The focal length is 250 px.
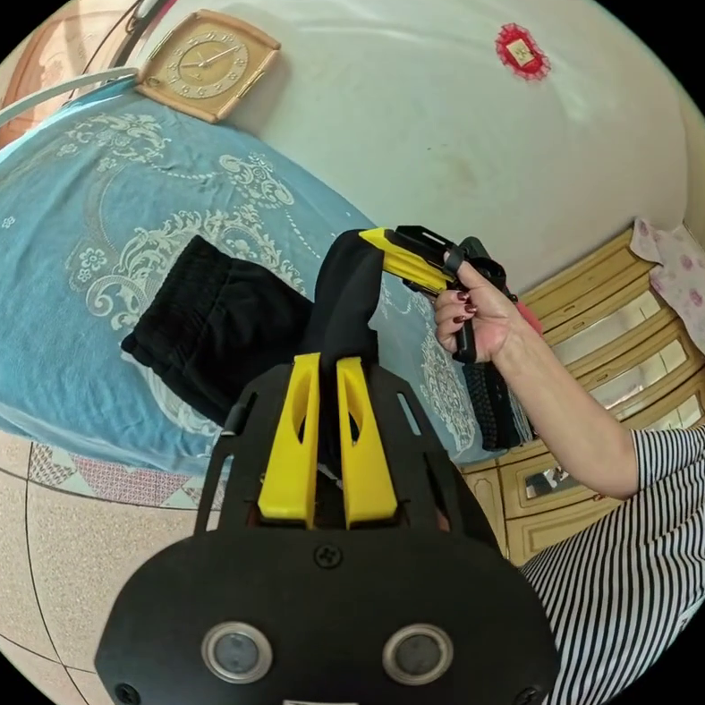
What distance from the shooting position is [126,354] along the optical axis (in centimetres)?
39.0

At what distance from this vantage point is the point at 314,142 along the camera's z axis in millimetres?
1340

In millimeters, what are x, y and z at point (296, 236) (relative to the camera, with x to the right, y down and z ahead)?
(-244, -530, 1070)

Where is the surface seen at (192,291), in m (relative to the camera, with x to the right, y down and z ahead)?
(-0.363, -0.147, 0.501)

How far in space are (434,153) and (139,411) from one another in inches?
84.17

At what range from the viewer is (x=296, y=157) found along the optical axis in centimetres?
141.4

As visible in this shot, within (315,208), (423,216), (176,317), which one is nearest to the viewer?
(176,317)

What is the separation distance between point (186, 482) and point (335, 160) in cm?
227.9

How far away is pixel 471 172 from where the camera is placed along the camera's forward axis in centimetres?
156.8

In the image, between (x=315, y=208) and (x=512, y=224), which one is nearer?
(x=315, y=208)

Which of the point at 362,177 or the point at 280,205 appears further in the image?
the point at 362,177

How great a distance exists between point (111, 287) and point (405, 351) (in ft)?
3.960

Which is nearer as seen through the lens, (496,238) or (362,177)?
(362,177)

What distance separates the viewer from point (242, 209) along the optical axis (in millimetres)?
877

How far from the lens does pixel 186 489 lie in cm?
113.1

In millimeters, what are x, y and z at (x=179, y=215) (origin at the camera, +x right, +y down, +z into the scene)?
(-551, -463, 637)

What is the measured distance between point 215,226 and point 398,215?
158.8 centimetres

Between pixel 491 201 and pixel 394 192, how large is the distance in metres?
0.868

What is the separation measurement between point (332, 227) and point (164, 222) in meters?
0.952

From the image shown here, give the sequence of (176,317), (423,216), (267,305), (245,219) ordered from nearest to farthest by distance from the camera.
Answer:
(176,317), (267,305), (245,219), (423,216)

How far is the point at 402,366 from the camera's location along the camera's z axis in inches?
46.53

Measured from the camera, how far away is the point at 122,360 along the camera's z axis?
0.379 meters

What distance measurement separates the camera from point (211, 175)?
0.824 metres
